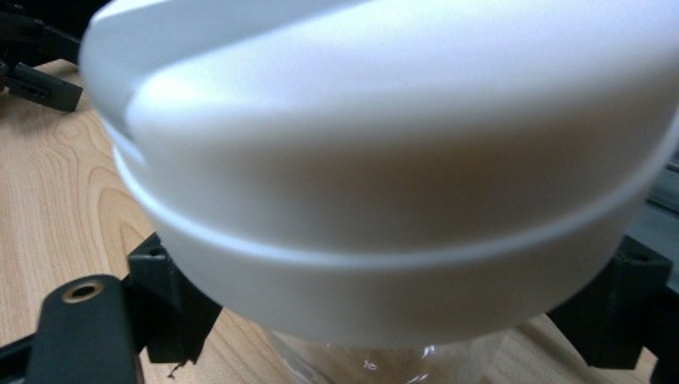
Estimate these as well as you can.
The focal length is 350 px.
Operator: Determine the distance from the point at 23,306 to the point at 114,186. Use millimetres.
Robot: Approx. 76 millimetres
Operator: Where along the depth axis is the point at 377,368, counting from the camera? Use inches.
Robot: Approx. 3.9 inches
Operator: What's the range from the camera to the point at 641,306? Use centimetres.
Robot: Approx. 6.5 centimetres
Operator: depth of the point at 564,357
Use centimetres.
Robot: Approx. 11.5 centimetres
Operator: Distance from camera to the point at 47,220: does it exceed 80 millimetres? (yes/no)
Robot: Yes
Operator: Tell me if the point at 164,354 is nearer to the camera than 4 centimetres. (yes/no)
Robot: No
